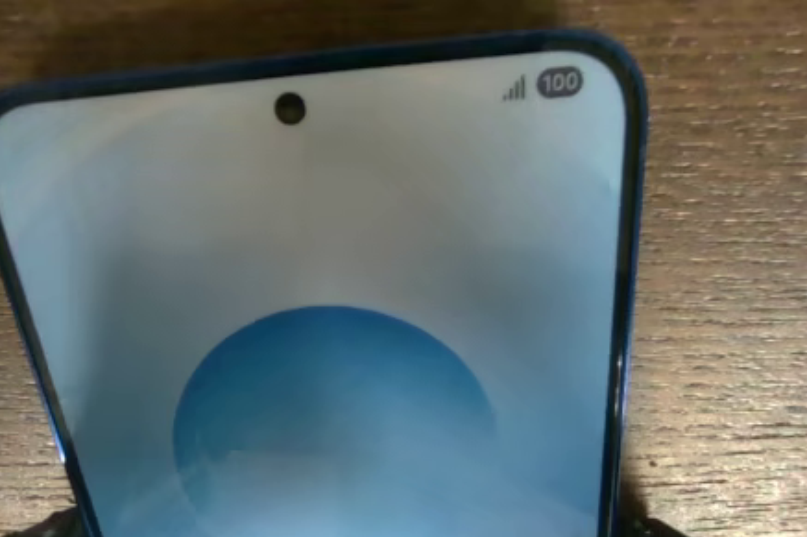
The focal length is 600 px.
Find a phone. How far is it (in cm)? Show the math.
Position in the image: (313, 237)
Edge pixels: (28, 347), (626, 347)
Span in pixels = 626 − 28 = 598 px
Physical span ≈ 7.7 cm
Depth = focal length × physical span / span in pixels = 600 × 7.7 / 598 = 7.7 cm
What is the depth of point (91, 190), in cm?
6.9
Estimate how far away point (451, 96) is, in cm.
6.4
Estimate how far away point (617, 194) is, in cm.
6.8
